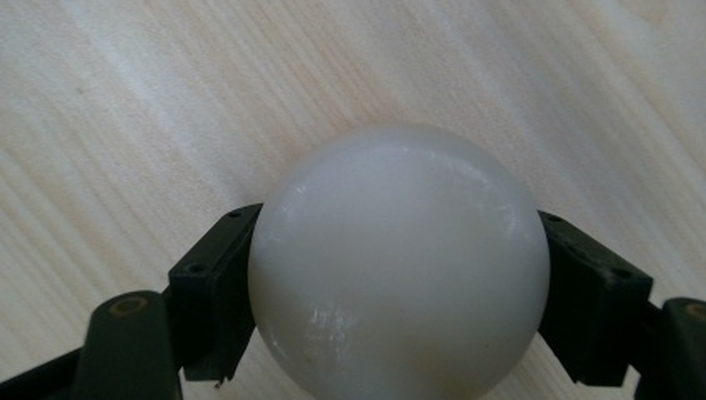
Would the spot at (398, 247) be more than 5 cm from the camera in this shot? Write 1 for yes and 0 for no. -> 1
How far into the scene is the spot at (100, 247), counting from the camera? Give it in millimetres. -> ~107 mm.
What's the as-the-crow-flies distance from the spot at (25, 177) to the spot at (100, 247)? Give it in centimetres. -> ~2.9 cm.
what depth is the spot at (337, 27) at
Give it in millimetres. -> ~100 mm.
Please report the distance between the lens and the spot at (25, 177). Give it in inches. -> ~4.1 in.
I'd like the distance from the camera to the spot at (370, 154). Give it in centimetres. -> ~7.2 cm.
